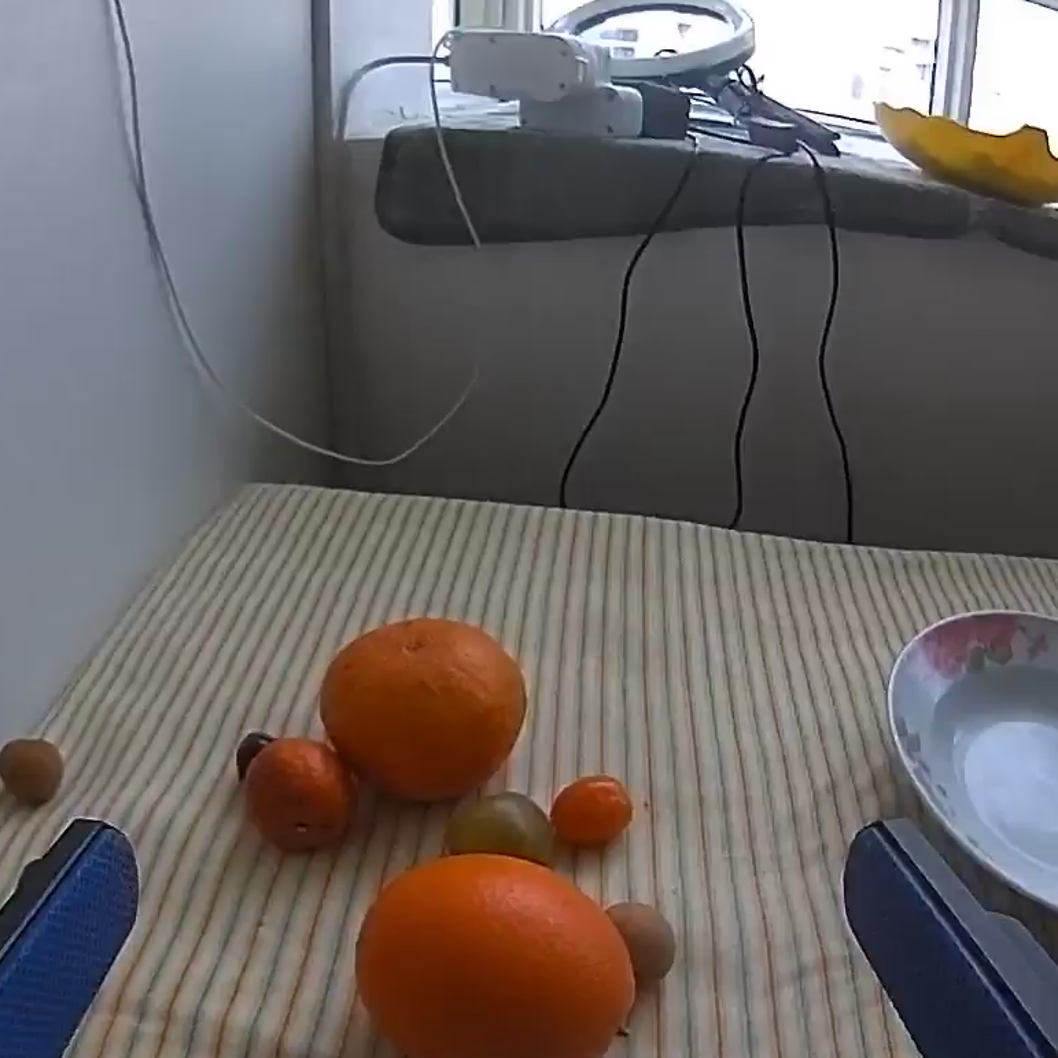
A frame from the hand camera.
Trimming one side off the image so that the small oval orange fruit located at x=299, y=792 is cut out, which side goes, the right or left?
Left.
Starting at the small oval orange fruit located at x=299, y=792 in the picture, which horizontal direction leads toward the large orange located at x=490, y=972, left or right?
Right.
